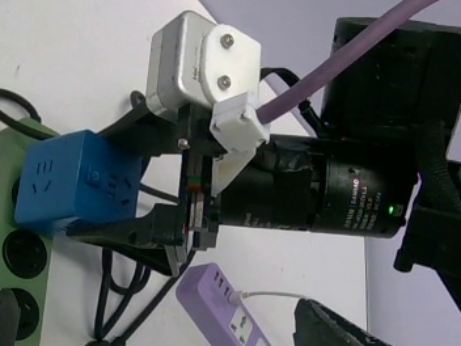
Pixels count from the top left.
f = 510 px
Estimate the distance between the camera and the purple power strip. Use meters.
approx. 0.542 m
left or right of the gripper, the purple power strip?
right
